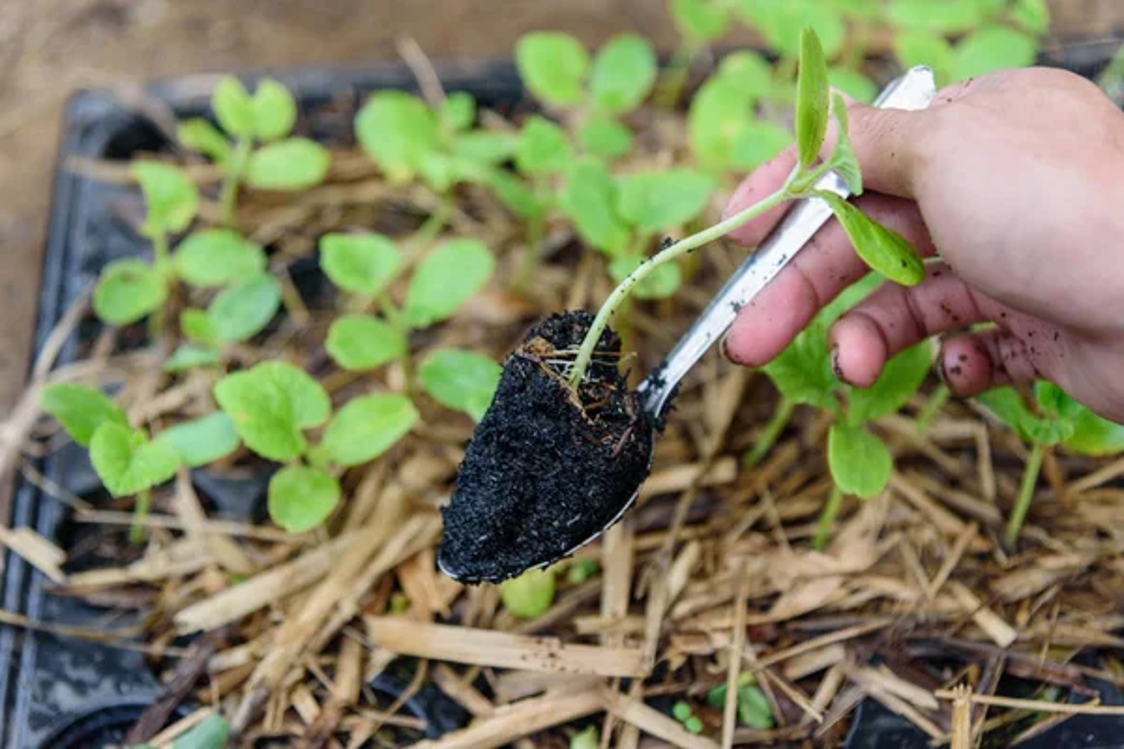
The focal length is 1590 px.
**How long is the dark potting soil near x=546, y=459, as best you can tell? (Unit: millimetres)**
71 mm

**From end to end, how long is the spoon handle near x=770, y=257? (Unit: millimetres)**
113 mm

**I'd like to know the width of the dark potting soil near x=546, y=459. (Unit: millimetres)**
42 mm

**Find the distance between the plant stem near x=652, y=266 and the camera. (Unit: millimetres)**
385 mm

